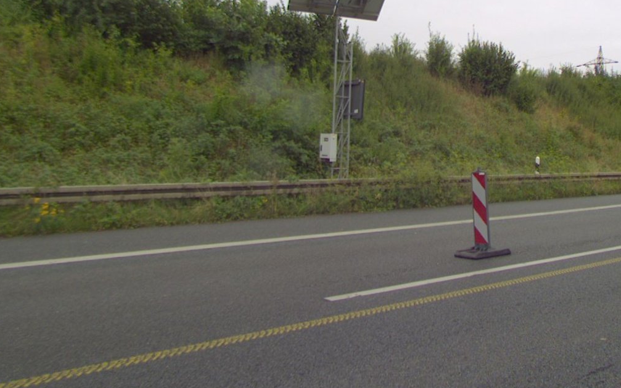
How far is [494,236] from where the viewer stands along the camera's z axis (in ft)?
34.3

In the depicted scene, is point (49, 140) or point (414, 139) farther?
point (414, 139)

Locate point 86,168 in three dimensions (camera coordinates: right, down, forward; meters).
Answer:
(-5.23, -0.60, 15.28)

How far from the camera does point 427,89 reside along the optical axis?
27287mm

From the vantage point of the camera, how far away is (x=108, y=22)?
20.8 meters

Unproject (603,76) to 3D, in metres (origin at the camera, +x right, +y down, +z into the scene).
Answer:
(20.75, -8.00, 40.85)

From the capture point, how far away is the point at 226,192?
1364 cm

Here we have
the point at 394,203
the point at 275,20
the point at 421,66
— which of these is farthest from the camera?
the point at 421,66

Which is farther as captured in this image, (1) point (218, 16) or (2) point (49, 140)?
(1) point (218, 16)

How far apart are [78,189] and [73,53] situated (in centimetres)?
896

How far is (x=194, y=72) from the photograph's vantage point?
71.4 feet

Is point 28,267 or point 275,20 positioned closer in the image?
point 28,267

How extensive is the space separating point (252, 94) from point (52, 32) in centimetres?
650

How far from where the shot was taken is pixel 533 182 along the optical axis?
19.6m

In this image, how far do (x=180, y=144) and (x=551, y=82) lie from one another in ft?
91.0

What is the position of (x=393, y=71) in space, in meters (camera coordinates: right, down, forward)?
(3.80, -5.40, 27.44)

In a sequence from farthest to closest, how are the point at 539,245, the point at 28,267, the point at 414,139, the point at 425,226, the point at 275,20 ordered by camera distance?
the point at 275,20
the point at 414,139
the point at 425,226
the point at 539,245
the point at 28,267

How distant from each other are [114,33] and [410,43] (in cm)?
1614

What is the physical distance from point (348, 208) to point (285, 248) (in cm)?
551

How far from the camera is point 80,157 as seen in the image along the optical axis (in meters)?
15.5

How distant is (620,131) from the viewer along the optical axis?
1362 inches

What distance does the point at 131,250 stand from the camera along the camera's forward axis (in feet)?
30.4

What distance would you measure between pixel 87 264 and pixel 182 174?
20.3ft
